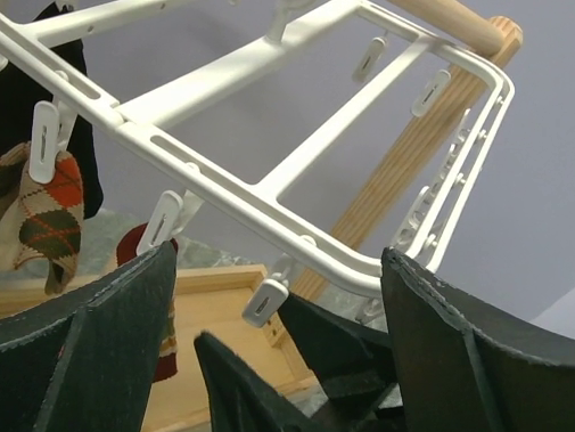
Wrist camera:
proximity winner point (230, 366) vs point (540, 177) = Point (230, 366).
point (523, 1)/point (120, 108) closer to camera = Point (120, 108).
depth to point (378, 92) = 13.3 inches.
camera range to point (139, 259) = 5.0 inches.
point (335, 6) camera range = 16.5 inches.
